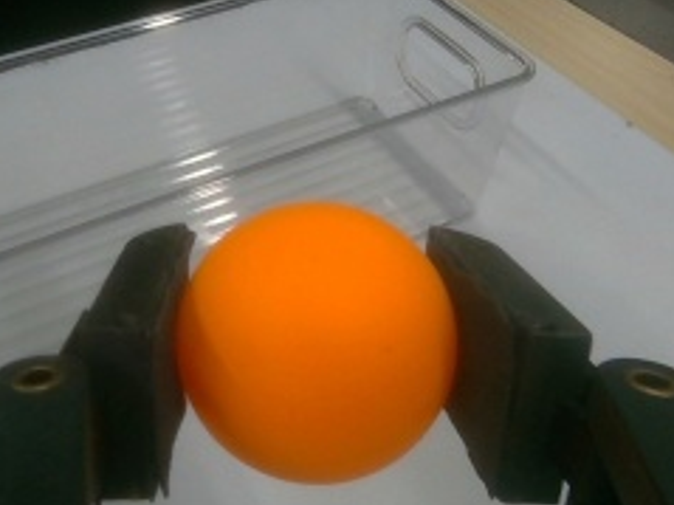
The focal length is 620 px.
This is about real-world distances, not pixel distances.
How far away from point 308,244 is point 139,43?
0.197 meters

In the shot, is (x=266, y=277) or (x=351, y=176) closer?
(x=266, y=277)

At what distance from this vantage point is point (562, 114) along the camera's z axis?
327 millimetres

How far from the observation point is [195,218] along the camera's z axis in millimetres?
187

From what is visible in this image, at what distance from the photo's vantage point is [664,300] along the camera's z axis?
10.20 inches

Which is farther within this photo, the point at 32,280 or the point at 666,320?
the point at 666,320

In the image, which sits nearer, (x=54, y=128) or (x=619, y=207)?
(x=54, y=128)

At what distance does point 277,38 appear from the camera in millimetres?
268

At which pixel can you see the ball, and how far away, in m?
(317,337), 0.066 m

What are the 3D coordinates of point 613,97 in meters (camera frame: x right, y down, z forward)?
(0.155, -0.089, 0.371)

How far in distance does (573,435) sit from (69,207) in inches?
9.31

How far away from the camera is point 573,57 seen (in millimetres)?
397

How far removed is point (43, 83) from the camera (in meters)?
0.221

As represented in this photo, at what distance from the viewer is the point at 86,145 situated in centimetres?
25.2

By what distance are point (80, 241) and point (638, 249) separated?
8.85 inches

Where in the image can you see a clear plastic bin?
(77,187)

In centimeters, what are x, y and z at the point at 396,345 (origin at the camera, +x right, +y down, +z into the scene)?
(0.6, 1.0, 6.9)

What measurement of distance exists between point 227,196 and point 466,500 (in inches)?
4.77

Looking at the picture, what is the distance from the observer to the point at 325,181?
207mm
